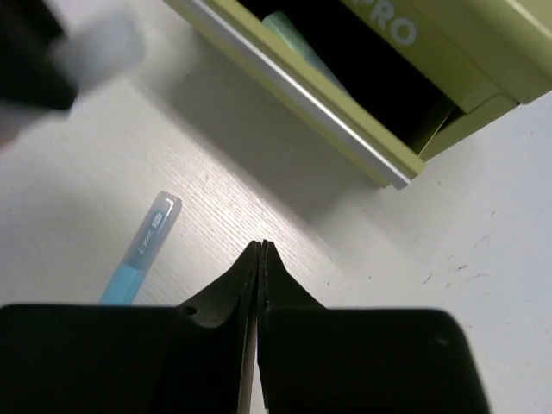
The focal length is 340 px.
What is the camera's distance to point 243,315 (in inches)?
2.83

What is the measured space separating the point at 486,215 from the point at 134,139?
388 mm

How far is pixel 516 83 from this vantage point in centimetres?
19.0

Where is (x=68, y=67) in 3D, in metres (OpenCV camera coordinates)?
(-0.076, -0.053, 0.122)

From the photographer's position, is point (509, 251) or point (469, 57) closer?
point (469, 57)

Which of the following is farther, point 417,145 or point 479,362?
point 479,362

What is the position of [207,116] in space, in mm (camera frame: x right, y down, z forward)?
(-70, -98, 345)

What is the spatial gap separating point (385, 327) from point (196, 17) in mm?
293

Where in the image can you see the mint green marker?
(295,45)

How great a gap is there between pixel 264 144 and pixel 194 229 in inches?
4.44

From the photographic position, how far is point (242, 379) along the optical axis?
6.9cm

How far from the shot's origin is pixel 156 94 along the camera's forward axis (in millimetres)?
340

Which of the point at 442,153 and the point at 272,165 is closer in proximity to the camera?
the point at 272,165

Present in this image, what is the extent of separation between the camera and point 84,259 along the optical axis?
0.29 metres

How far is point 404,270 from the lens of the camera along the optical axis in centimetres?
34.8

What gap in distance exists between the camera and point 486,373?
34.0 centimetres

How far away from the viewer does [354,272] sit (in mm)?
338

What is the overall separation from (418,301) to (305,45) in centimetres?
26.6
